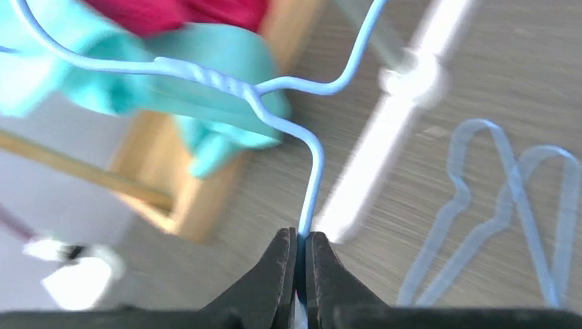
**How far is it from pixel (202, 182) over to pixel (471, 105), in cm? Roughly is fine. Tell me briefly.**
Close to 32cm.

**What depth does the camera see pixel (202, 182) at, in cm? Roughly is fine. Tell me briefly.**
Roughly 54cm.

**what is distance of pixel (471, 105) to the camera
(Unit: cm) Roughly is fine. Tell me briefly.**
Its depth is about 41cm.

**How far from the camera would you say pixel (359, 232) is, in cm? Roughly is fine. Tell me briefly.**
I'd estimate 43cm.

